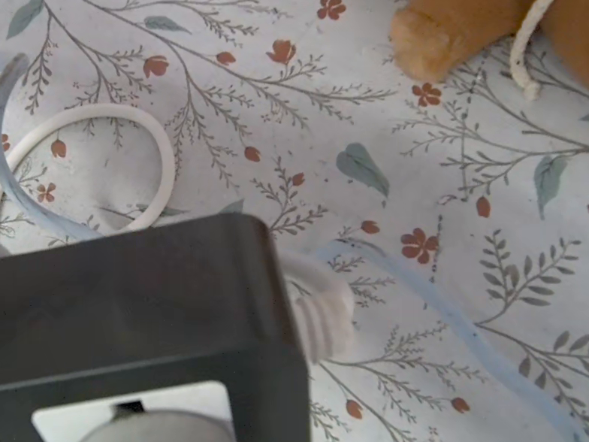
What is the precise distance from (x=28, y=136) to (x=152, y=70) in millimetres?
84

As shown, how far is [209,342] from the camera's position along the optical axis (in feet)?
0.255

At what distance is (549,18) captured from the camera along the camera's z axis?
0.939 ft

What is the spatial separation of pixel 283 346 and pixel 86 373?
0.103ft

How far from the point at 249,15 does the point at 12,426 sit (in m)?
0.285

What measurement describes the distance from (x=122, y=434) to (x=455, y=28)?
252 millimetres

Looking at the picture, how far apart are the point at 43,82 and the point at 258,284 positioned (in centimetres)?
26.6

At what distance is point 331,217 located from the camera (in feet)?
0.901

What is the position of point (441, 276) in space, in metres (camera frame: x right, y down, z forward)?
(0.065, 0.025, 0.270)

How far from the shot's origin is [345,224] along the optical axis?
274 mm

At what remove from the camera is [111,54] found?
298mm

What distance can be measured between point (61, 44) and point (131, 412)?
28.3cm

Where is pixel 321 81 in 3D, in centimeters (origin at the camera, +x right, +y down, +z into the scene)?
(1.1, -7.4, 30.4)

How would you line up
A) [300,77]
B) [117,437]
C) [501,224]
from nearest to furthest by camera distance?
1. [117,437]
2. [501,224]
3. [300,77]

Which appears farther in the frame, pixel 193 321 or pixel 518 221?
pixel 518 221

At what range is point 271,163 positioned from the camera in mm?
283

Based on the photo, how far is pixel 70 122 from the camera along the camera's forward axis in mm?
278

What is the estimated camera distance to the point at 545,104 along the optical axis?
1.018 ft

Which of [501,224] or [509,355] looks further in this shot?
[501,224]

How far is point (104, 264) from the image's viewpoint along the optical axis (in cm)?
8.6

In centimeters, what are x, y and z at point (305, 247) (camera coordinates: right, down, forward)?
(0.2, 1.3, 26.7)

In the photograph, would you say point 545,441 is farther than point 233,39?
No

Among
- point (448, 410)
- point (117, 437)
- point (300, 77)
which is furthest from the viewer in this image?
point (300, 77)
